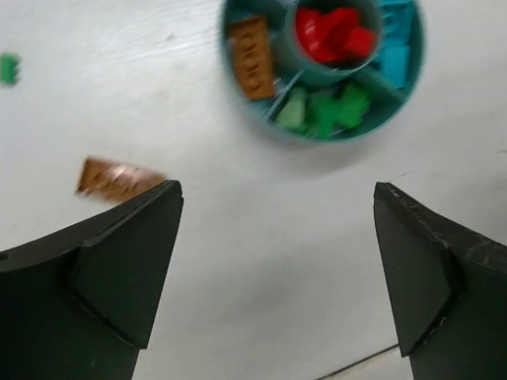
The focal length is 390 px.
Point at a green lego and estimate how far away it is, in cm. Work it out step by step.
Pixel: (8, 61)
Endpoints: (8, 53), (8, 84)
Size in the image = 84 - 53 = 31 px
True size: about 2.5 cm
Depth = focal length * true size / size in the image = 390 * 2.5 / 31 = 31.5 cm
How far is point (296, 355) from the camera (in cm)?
36.0
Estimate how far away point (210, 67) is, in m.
0.347
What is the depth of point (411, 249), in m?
0.103
